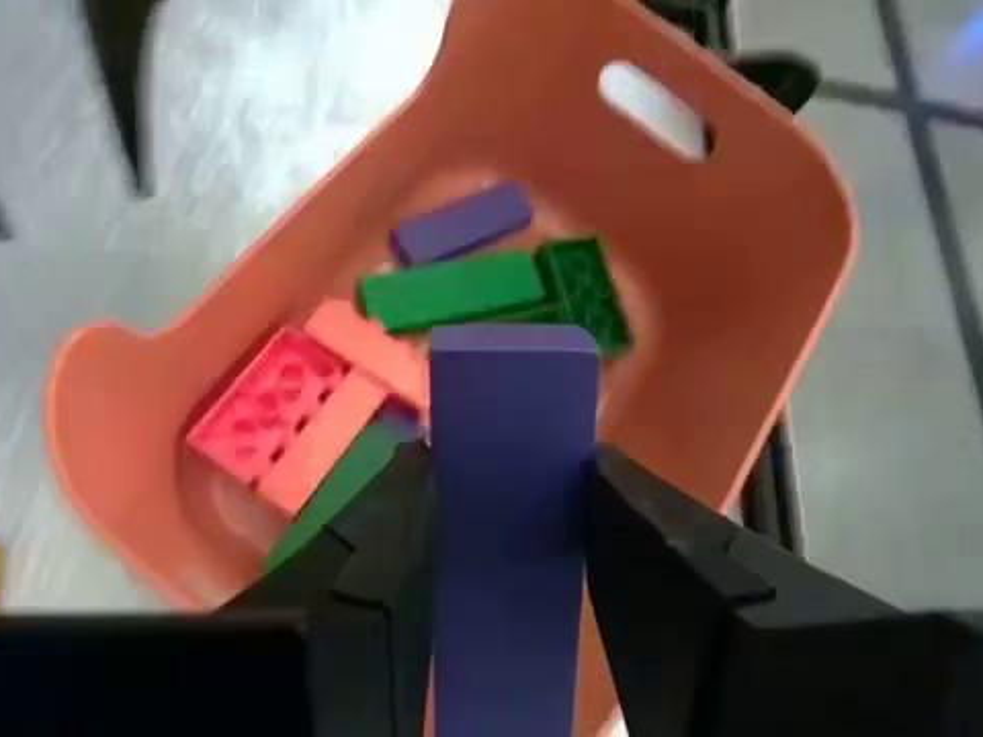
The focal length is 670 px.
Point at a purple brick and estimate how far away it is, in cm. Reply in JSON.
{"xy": [457, 228], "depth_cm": 34.3}
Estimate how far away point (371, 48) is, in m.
0.40
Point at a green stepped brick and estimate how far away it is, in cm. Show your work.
Pixel: (465, 289)
Edges: (366, 307), (540, 278)
Apparent span = √((540 - 366)² + (307 - 278)²) = 176 px
Actual span ≈ 9.1 cm
Depth = focal length × actual span / apparent span = 670 × 9.1 / 176 = 34.6 cm
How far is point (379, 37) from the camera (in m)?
0.40
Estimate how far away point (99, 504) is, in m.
0.18
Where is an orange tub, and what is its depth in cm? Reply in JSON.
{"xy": [725, 228], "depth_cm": 31.0}
